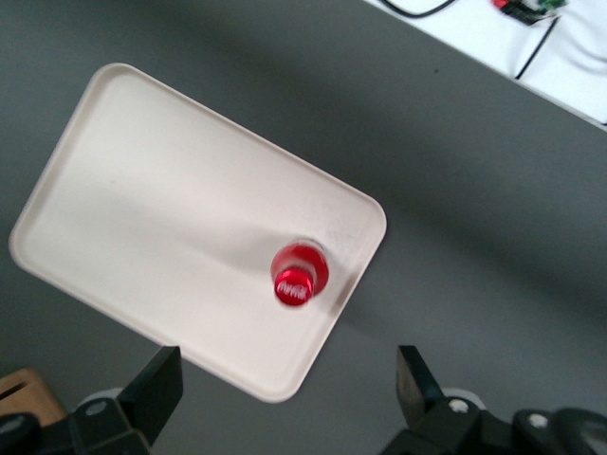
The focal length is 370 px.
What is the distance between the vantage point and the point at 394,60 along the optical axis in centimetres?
42.5

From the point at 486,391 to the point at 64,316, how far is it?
513mm

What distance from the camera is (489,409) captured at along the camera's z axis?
43.4 cm

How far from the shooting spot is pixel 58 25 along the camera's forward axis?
424 mm

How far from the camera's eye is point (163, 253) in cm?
43.0

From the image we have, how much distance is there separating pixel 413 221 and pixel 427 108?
133 millimetres

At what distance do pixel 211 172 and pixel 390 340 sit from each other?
29.0 centimetres

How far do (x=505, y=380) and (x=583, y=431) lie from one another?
0.40 metres

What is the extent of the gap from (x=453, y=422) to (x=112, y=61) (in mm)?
493

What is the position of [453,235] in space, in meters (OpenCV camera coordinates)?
(0.172, 0.009, 0.429)

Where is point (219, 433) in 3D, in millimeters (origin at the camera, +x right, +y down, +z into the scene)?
(-106, 247, 435)

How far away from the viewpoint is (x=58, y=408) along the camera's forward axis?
43.1cm

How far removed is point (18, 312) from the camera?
17.04 inches

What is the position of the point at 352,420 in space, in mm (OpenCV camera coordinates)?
(53, 231, 435)

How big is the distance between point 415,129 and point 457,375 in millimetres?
297

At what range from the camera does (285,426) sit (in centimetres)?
43.5

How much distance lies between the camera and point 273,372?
17.05 inches

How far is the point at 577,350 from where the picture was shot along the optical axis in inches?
17.05
